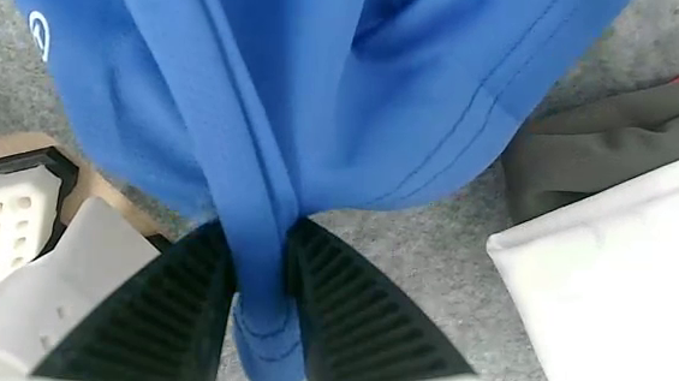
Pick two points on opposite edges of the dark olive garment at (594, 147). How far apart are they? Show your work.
True size ≈ 3.2 cm
Opposite edges: (578, 106), (610, 187)
Size in the image = √((610 - 578)² + (187 - 106)²) = 87 px
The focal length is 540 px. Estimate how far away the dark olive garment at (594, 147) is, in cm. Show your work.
Distance = focal length × true size / size in the image = 540 × 3.2 / 87 = 19.9 cm
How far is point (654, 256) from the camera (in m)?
0.178
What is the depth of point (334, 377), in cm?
8.5
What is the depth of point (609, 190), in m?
0.186
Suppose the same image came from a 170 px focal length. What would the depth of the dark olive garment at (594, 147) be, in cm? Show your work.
Distance = focal length × true size / size in the image = 170 × 3.2 / 87 = 6.3 cm
